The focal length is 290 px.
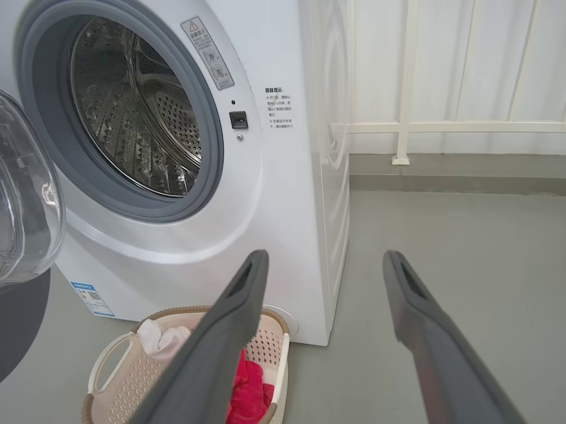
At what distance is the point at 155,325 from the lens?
520mm

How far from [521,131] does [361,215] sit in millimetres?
653

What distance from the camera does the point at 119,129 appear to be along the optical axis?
603 mm

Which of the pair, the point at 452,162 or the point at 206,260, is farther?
the point at 452,162

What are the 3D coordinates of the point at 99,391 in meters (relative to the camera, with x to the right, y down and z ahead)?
(-0.267, 0.263, 0.439)

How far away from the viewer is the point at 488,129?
0.947 m

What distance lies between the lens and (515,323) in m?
0.522

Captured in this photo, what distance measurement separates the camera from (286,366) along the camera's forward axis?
0.406 metres

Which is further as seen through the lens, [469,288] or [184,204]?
[469,288]

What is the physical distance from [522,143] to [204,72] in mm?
1232

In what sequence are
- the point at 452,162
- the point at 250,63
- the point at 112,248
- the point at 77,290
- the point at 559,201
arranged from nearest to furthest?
the point at 250,63, the point at 112,248, the point at 77,290, the point at 559,201, the point at 452,162

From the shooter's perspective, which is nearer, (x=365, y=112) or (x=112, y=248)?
(x=112, y=248)

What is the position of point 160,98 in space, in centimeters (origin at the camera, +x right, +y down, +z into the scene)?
(-27.7, -25.8, 68.1)

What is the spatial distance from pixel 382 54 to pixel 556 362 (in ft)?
3.271

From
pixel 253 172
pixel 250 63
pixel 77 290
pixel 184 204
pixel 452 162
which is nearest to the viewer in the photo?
pixel 250 63

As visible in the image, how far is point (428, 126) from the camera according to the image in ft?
3.268

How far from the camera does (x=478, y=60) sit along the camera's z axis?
0.915 meters

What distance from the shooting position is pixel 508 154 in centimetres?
105.0

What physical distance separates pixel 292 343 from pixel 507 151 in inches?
44.00

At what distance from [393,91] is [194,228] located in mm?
906

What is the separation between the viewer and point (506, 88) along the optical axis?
0.926 metres

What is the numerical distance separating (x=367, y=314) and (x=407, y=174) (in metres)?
0.610

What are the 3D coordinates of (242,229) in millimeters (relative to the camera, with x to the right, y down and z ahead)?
(-61, 27, 446)
